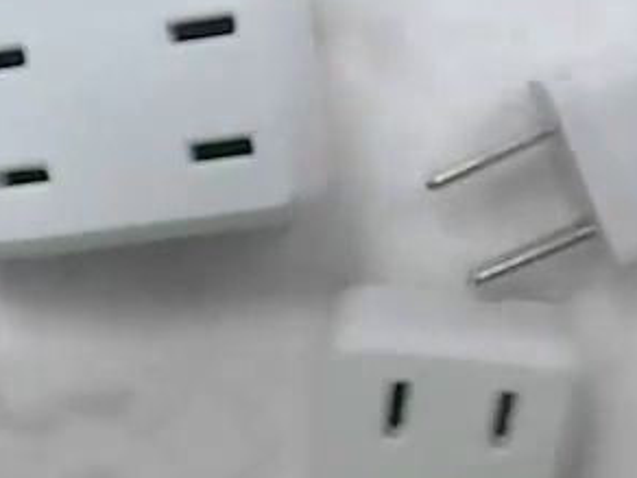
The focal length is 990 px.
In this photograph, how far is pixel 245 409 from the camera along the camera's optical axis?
0.119 meters

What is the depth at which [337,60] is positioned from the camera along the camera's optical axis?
0.105 meters

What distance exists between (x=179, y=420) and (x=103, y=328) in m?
0.015

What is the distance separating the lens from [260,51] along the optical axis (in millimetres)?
99

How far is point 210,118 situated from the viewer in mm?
99

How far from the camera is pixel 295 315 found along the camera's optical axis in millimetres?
115

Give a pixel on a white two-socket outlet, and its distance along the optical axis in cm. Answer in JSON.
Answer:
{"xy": [430, 457], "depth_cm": 11.3}

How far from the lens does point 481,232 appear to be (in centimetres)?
11.2

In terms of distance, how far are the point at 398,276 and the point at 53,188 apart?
3.9cm

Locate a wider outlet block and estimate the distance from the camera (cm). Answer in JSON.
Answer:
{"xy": [77, 108], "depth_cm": 9.8}

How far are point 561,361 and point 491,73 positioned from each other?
0.033 meters

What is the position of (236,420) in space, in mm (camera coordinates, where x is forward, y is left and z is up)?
(119, 10, -22)

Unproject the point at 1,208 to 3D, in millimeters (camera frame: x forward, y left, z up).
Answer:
(99, 32, 3)

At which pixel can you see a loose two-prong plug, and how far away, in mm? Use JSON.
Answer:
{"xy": [625, 162], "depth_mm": 108}

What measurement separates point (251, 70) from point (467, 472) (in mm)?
52

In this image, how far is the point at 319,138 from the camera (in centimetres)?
10.3

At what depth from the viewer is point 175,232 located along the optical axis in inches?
4.04
